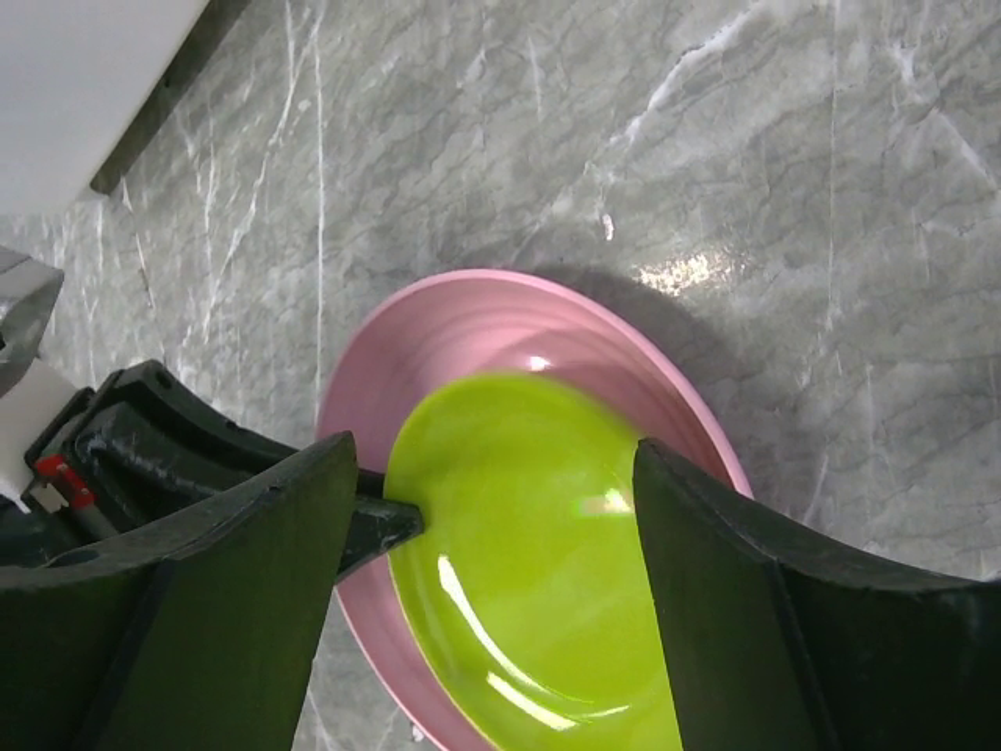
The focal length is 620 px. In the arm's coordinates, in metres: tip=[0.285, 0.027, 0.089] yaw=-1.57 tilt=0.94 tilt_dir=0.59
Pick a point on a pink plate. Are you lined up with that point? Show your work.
Pink plate: pixel (457, 324)
Going straight down, the gripper lands at: (611, 408)
Offset right in the picture ≈ -0.072 m
Offset up in the picture ≈ 0.024 m
Picture right, in the arm's axes = (cos(yaw), sin(yaw)) = (cos(-1.57), sin(-1.57)) = (0.001, -1.000)
Picture up, in the arm's axes = (-sin(yaw), cos(yaw)) = (1.000, 0.001)
Move = offset right * picture right + offset up * picture up = -0.072 * (0.001, -1.000) + 0.024 * (1.000, 0.001) = (0.024, 0.072) m
New position = tip + move = (0.285, 0.027) + (0.024, 0.072) = (0.309, 0.099) m
Distance to move = sqrt(0.024^2 + 0.072^2) = 0.076 m
Lined up (within 0.02 m)? 0.076 >= 0.02, so no
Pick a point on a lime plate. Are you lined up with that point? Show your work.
Lime plate: pixel (523, 587)
Going straight down, the gripper lands at: (611, 408)
Offset right in the picture ≈ -0.039 m
Offset up in the picture ≈ -0.075 m
Picture right, in the arm's axes = (cos(yaw), sin(yaw)) = (cos(-1.57), sin(-1.57)) = (0.001, -1.000)
Picture up, in the arm's axes = (-sin(yaw), cos(yaw)) = (1.000, 0.001)
Move = offset right * picture right + offset up * picture up = -0.039 * (0.001, -1.000) + (-0.075) * (1.000, 0.001) = (-0.075, 0.039) m
New position = tip + move = (0.285, 0.027) + (-0.075, 0.039) = (0.210, 0.066) m
Distance to move = sqrt((-0.075)^2 + 0.039^2) = 0.085 m
Lined up (within 0.02 m)? 0.085 >= 0.02, so no
